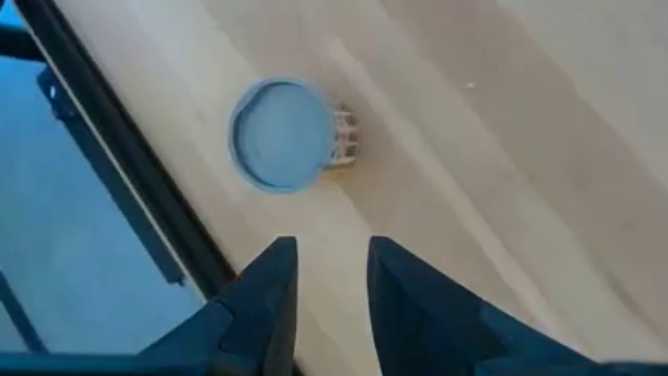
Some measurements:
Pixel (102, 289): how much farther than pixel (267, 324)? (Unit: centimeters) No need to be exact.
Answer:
Around 139 cm, I think.
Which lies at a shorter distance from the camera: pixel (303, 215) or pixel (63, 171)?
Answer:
Should be pixel (303, 215).
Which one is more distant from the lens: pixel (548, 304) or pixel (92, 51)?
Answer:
Farther: pixel (92, 51)
